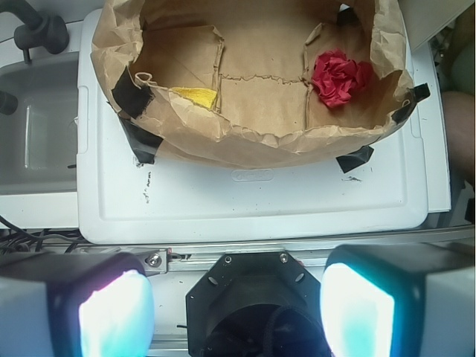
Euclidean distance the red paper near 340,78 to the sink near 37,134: 405 mm
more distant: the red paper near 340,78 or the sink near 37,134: the sink
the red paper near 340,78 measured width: 56 mm
